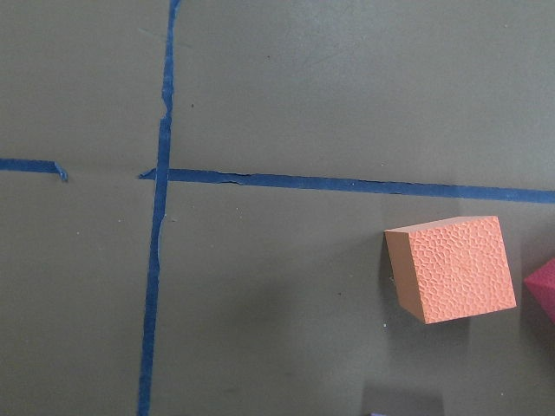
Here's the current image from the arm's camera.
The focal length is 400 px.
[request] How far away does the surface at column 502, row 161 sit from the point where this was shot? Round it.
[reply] 32 centimeters
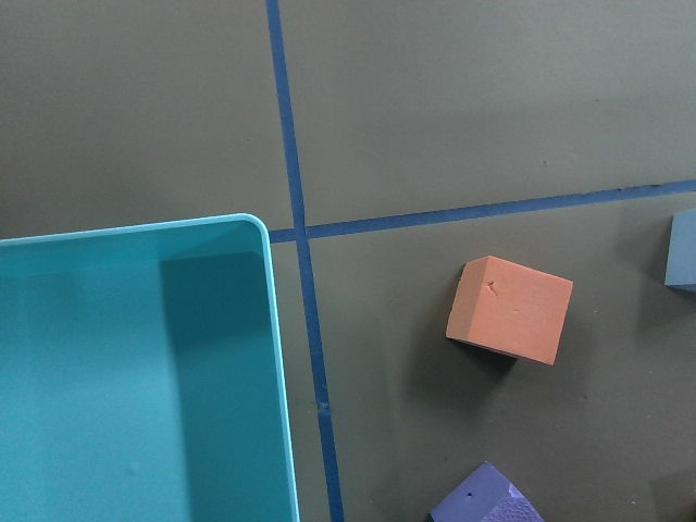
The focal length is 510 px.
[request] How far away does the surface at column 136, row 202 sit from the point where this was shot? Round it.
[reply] 38 centimeters
